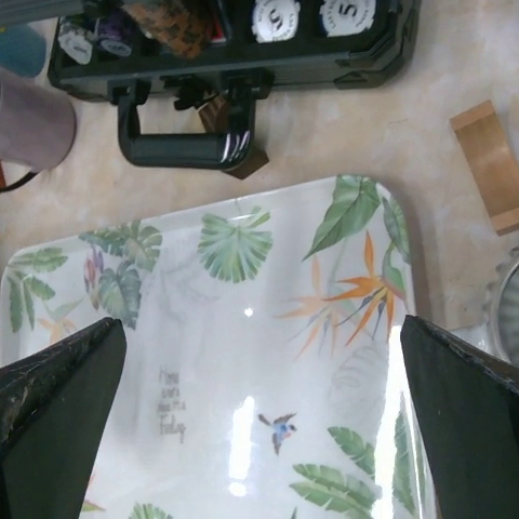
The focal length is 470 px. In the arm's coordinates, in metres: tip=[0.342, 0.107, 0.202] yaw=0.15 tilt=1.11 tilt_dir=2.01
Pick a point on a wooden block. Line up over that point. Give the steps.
Wooden block: pixel (511, 208)
Going straight down, the gripper lands at: (405, 334)
Error right in the picture ≈ 0.069 m
Error up in the picture ≈ 0.074 m
Picture right, in the arm's axes = (cos(yaw), sin(yaw)) = (cos(0.15), sin(0.15)) = (0.989, 0.149)
Picture up, in the arm's axes = (-sin(yaw), cos(yaw)) = (-0.149, 0.989)
Move = error right · picture right + error up · picture up = 0.069 · (0.989, 0.149) + 0.074 · (-0.149, 0.989) = (0.057, 0.083) m
Target = tip + move = (0.342, 0.107) + (0.057, 0.083) = (0.399, 0.190) m
Distance to move = √(0.057² + 0.083²) = 0.101 m
Lined up to begin with (within 0.02 m)? 0.101 ≥ 0.02, so no
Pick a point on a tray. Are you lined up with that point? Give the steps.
Tray: pixel (253, 285)
Going straight down, the gripper lands at: (405, 334)
Error right in the picture ≈ -0.116 m
Error up in the picture ≈ 0.038 m
Picture right, in the arm's axes = (cos(yaw), sin(yaw)) = (cos(0.15), sin(0.15)) = (0.989, 0.149)
Picture up, in the arm's axes = (-sin(yaw), cos(yaw)) = (-0.149, 0.989)
Move = error right · picture right + error up · picture up = -0.116 · (0.989, 0.149) + 0.038 · (-0.149, 0.989) = (-0.120, 0.020) m
Target = tip + move = (0.342, 0.107) + (-0.120, 0.020) = (0.222, 0.127) m
Distance to move = √((-0.120)² + 0.020²) = 0.122 m
Lined up (within 0.02 m)? 0.122 ≥ 0.02, so no
